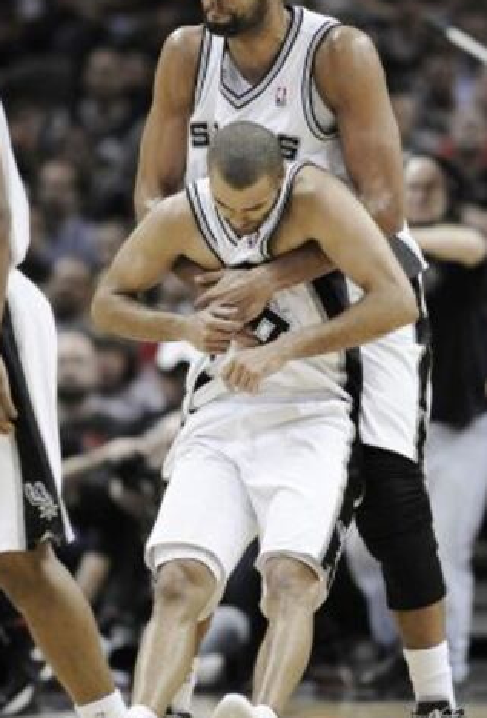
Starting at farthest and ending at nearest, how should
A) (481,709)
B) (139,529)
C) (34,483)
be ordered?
(139,529), (481,709), (34,483)

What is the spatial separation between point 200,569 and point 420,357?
1.24 metres

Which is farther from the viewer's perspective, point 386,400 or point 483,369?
point 483,369

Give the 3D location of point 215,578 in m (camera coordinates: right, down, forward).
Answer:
(-0.07, 0.55, 11.30)

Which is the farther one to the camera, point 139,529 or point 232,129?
point 139,529

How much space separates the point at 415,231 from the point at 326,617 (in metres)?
4.06

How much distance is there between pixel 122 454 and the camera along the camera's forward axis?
19935mm

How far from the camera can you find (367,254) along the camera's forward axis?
1117 centimetres

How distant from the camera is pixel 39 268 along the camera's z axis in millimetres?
25233

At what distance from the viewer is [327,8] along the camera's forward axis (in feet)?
93.0

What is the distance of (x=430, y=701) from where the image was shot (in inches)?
469

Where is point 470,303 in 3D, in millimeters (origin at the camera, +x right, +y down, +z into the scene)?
(937, -228, 18582)

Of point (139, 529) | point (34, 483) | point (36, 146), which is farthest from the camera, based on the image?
point (36, 146)

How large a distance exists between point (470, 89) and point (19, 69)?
331 cm

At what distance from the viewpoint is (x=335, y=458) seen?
1146 cm

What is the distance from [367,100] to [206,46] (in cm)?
68

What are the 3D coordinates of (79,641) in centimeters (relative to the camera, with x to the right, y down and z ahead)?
(-38, 66, 1047)

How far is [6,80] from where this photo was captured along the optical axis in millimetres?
29032

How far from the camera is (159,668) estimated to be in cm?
1108

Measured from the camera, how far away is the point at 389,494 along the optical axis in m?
11.8

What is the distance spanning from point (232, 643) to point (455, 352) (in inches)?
67.5

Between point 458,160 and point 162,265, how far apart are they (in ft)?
43.8

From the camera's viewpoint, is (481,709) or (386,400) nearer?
(386,400)
